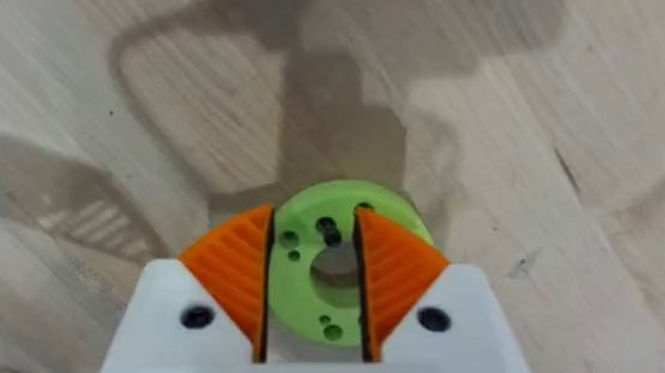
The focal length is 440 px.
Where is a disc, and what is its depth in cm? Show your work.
Location: (313, 267)
Edges: (284, 323), (382, 187)
Size in pixels = √((382 - 284)² + (323 - 187)²) = 168 px
Real size ≈ 8.8 cm
Depth = focal length × real size / size in pixels = 440 × 8.8 / 168 = 23.0 cm
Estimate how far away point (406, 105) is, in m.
0.208
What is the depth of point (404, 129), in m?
0.212
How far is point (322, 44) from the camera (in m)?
0.198
